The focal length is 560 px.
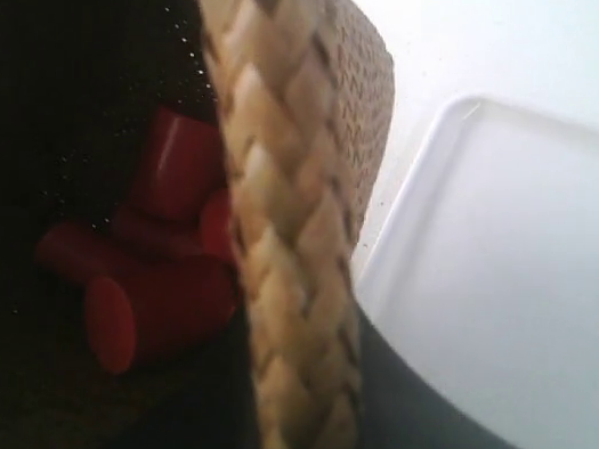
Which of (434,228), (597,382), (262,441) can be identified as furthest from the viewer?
(434,228)

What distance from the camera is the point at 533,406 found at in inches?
13.13

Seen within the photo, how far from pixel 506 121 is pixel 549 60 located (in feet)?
0.21

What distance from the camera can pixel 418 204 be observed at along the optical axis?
38.8 centimetres

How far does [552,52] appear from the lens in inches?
16.73

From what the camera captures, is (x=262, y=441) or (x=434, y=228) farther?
(x=434, y=228)

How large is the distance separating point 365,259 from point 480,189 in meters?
0.09

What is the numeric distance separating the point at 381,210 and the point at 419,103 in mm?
94

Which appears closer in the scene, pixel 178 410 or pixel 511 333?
pixel 178 410

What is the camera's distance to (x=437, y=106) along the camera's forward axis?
0.42 m

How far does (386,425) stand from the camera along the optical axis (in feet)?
0.23

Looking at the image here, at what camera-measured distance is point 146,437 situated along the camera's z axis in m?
0.07

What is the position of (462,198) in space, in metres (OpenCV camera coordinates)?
(0.112, -0.018, 0.387)

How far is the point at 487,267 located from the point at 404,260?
0.05 m

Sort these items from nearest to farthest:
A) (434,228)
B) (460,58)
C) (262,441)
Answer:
(262,441)
(434,228)
(460,58)

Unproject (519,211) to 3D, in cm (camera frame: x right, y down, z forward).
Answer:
(14.6, -0.9, 37.9)

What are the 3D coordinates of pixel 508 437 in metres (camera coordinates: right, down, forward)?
(0.117, 0.118, 0.329)

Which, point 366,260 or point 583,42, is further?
point 583,42

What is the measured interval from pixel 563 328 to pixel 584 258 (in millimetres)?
49

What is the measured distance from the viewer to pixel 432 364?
0.35m

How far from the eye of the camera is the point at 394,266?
1.223ft

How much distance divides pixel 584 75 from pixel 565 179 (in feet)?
0.29

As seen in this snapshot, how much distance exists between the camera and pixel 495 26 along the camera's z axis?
0.44m
